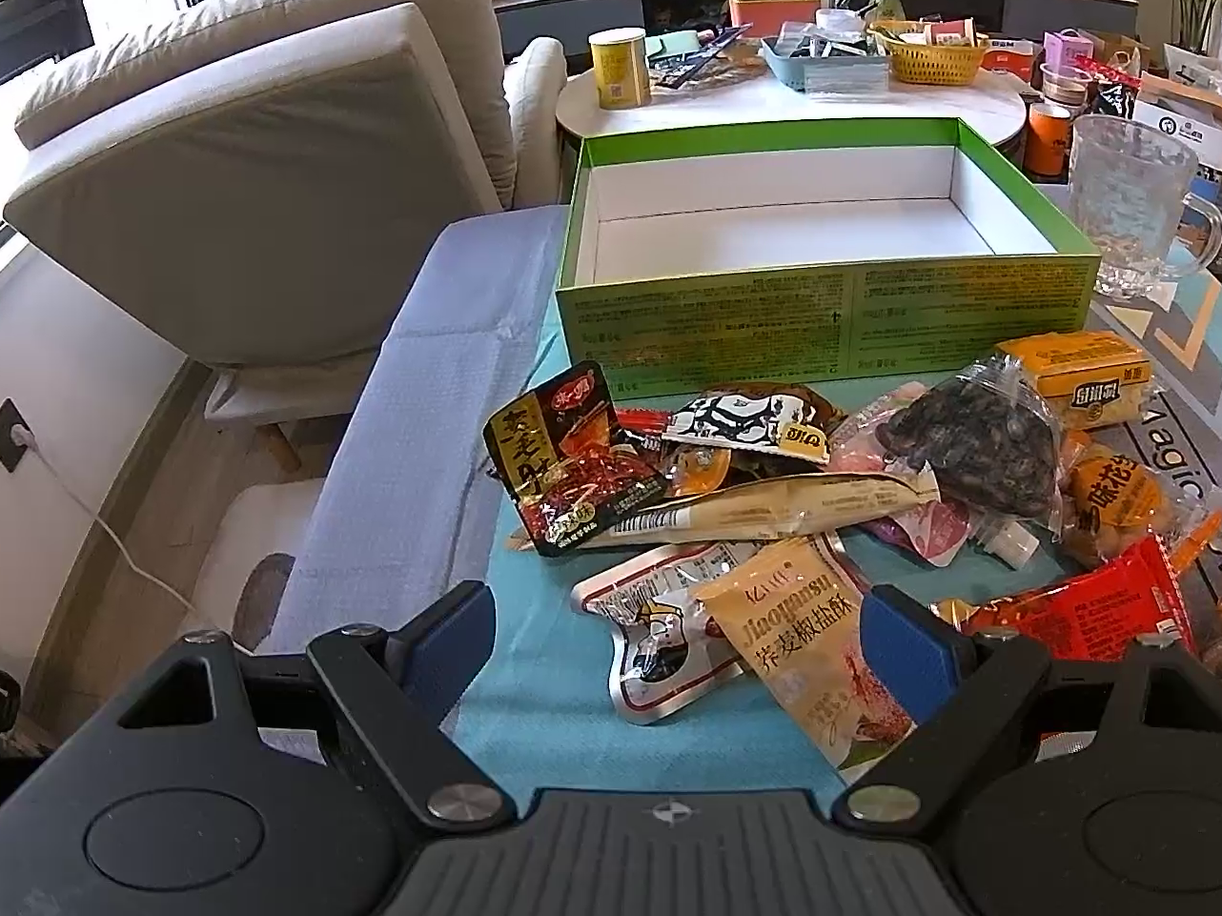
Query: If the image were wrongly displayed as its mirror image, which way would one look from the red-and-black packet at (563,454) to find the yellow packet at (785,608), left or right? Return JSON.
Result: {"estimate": "left"}
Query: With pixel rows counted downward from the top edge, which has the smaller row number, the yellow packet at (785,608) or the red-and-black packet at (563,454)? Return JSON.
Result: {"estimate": "the red-and-black packet"}
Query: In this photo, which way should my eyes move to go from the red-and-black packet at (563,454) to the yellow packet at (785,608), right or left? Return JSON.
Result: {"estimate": "right"}
